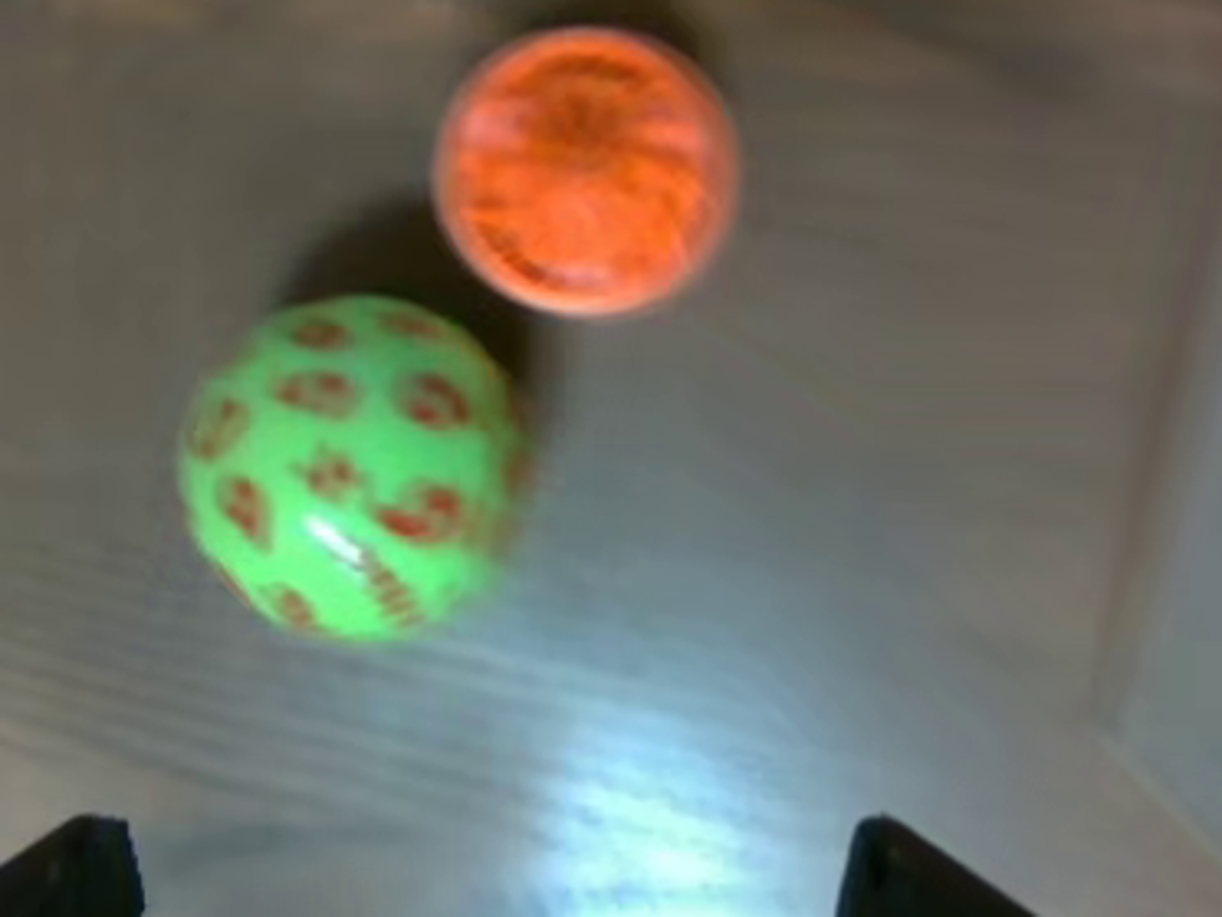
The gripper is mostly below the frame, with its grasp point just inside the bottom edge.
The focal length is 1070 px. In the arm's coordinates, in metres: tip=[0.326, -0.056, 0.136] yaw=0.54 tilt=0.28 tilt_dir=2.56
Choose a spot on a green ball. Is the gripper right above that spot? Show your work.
Green ball: pixel (353, 442)
Going straight down, the gripper lands at: (546, 514)
Gap right in the picture ≈ -0.029 m
Gap up in the picture ≈ 0.026 m
Picture right, in the arm's axes = (cos(yaw), sin(yaw)) = (cos(0.54), sin(0.54)) = (0.858, 0.514)
Picture up, in the arm's axes = (-sin(yaw), cos(yaw)) = (-0.514, 0.858)
Move = gap right * picture right + gap up * picture up = -0.029 * (0.858, 0.514) + 0.026 * (-0.514, 0.858) = (-0.038, 0.007) m
New position = tip + move = (0.326, -0.056) + (-0.038, 0.007) = (0.288, -0.049) m
Distance to move = sqrt((-0.038)^2 + 0.007^2) = 0.039 m
Lined up (within 0.02 m)? 0.039 >= 0.02, so no
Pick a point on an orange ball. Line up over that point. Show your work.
Orange ball: pixel (586, 139)
Going straight down, the gripper lands at: (546, 514)
Gap right in the picture ≈ 0.007 m
Gap up in the picture ≈ 0.076 m
Picture right, in the arm's axes = (cos(yaw), sin(yaw)) = (cos(0.54), sin(0.54)) = (0.858, 0.514)
Picture up, in the arm's axes = (-sin(yaw), cos(yaw)) = (-0.514, 0.858)
Move = gap right * picture right + gap up * picture up = 0.007 * (0.858, 0.514) + 0.076 * (-0.514, 0.858) = (-0.033, 0.069) m
New position = tip + move = (0.326, -0.056) + (-0.033, 0.069) = (0.293, 0.013) m
Distance to move = sqrt((-0.033)^2 + 0.069^2) = 0.076 m
Already lined up (within 0.02 m)? 0.076 >= 0.02, so no
